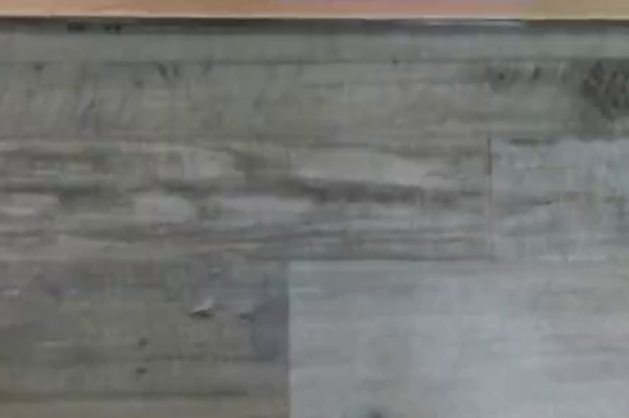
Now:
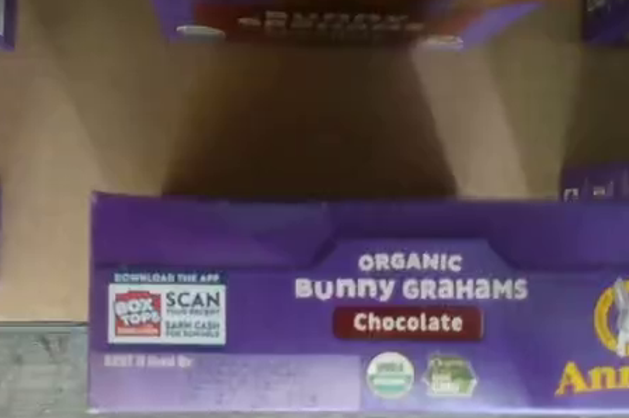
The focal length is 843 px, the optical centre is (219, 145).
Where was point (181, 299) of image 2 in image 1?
out of view
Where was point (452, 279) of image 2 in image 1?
out of view
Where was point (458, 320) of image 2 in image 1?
out of view
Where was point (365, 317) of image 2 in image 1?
out of view
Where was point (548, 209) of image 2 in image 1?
out of view
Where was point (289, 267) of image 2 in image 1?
out of view
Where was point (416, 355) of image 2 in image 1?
out of view
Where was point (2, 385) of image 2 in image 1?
[126, 105]
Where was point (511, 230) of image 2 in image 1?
out of view
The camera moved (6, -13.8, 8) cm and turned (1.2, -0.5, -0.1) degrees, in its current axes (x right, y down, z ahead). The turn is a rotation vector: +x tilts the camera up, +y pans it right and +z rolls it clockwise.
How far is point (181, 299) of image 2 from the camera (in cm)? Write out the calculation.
Same point in image 1: out of view, so can't triangulate
Estimated depth ≈ 17.6 cm
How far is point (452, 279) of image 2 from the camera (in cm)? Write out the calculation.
Same point in image 1: out of view, so can't triangulate
Estimated depth ≈ 17.5 cm
